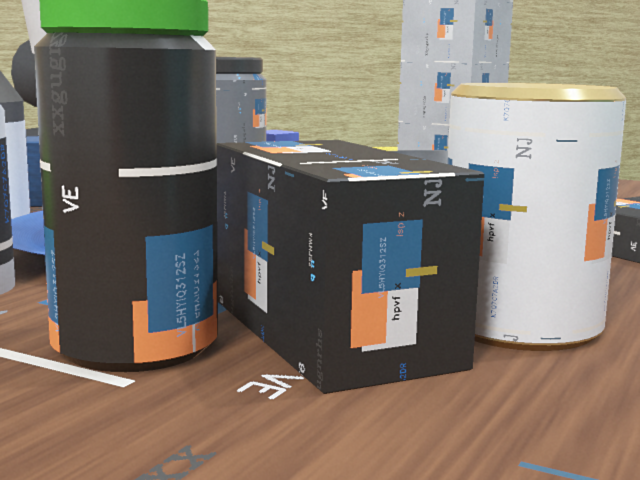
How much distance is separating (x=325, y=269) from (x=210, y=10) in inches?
109.31

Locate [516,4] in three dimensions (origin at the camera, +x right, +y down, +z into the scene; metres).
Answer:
(0.796, -0.954, 3.421)

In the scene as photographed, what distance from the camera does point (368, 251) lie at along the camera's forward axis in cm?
30.4

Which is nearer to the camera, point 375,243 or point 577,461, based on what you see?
point 577,461

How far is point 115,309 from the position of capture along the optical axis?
31.6 cm

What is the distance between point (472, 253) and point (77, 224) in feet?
0.488

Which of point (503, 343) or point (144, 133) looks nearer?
point (144, 133)

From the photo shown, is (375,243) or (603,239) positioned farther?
(603,239)

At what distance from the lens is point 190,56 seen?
1.016ft

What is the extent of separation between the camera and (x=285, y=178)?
326 millimetres

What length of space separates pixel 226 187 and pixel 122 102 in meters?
0.100

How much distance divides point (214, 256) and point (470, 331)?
0.349 feet

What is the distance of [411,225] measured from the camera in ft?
1.016

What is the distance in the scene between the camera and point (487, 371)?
33.5 cm

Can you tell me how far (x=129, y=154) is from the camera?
0.304 metres

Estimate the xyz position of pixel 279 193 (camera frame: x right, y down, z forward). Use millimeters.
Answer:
(-16, -18, 333)

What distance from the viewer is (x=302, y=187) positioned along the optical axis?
31.2cm

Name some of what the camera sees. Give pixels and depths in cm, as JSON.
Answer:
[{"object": "jar", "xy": [128, 180], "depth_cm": 30.6}, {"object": "can", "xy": [541, 207], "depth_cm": 34.2}]
